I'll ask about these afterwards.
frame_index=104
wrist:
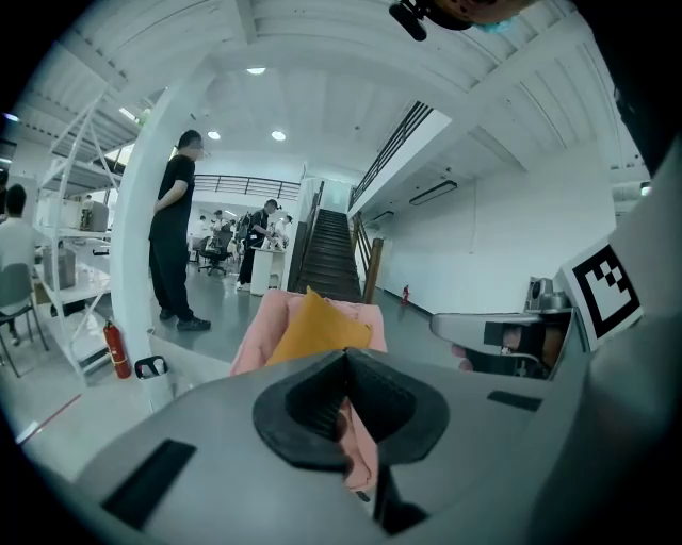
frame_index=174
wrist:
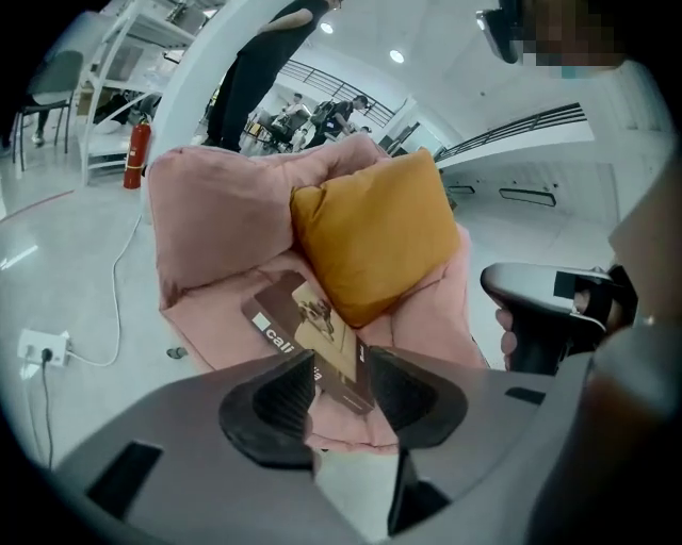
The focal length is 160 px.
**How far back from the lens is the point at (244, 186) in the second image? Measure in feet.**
The range from the camera to the point at (244, 186) in the second image is 0.5 ft.

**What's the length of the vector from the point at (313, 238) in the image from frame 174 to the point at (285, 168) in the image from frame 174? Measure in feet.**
Measured point to point, the point at (313, 238) in the image from frame 174 and the point at (285, 168) in the image from frame 174 are 0.5 ft apart.

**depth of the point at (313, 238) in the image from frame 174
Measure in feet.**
Relative to the camera, the point at (313, 238) in the image from frame 174 sits at a depth of 1.1 ft.

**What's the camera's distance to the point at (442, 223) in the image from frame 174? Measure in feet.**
The photo places the point at (442, 223) in the image from frame 174 at a depth of 1.4 ft.

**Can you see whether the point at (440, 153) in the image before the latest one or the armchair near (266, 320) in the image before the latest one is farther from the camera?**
Comparing the point at (440, 153) in the image before the latest one with the armchair near (266, 320) in the image before the latest one, the object at greater depth is the point at (440, 153) in the image before the latest one.

